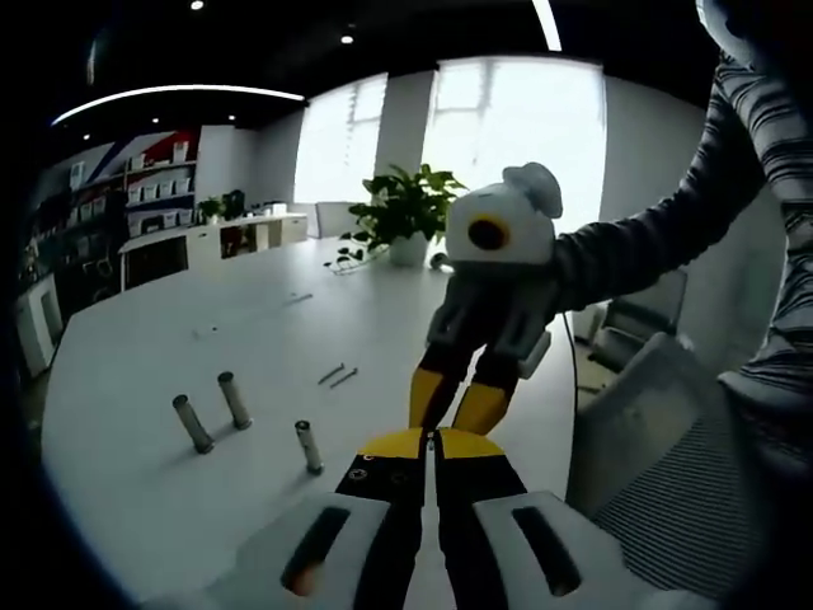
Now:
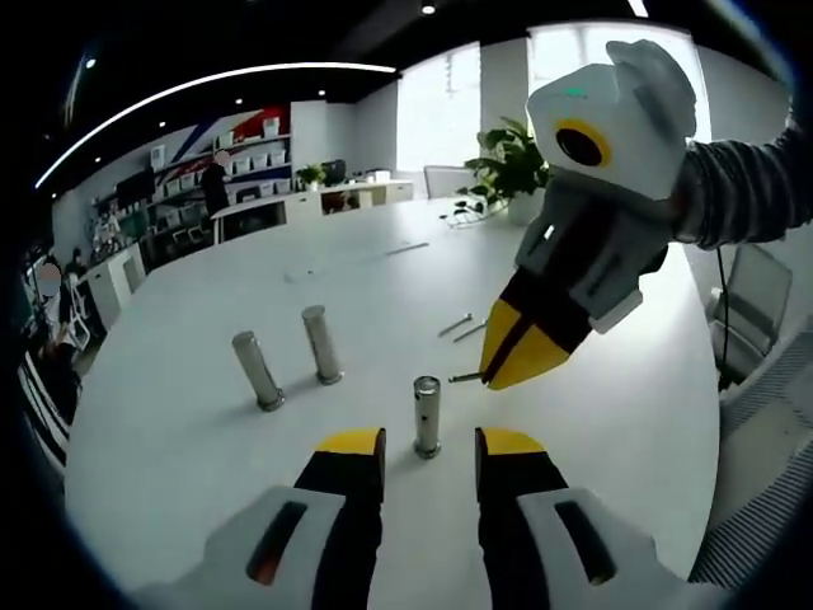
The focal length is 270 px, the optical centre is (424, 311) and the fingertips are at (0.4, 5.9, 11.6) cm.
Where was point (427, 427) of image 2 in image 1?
[311, 453]
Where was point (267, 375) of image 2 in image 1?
[199, 426]
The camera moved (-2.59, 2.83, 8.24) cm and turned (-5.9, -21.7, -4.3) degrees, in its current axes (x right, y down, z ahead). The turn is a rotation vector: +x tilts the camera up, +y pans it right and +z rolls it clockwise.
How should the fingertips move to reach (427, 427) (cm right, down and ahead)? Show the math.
Match in image 1: (311, 453)
Lens distortion: too large to triangulate
Depth by eye ≈ 14.1 cm
Right of the camera ≈ 0.2 cm
Down from the camera ≈ 6.5 cm
From the fingertips = (right, down, depth) − fingertips = (0.2, 6.5, 14.1) − (0.4, 5.9, 11.6) = (-0.2, 0.6, 2.5) cm
If I closed now, would that point be between the fingertips? no
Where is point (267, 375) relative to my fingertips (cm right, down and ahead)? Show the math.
Match in image 1: (199, 426)
Lens distortion: too large to triangulate
Depth by eye ≈ 17.5 cm
Right of the camera ≈ -11.9 cm
Down from the camera ≈ 4.9 cm
From the fingertips = (right, down, depth) − fingertips = (-11.9, 4.9, 17.5) − (0.4, 5.9, 11.6) = (-12.3, -1.0, 5.9) cm
If I closed now, would that point be between the fingertips? no
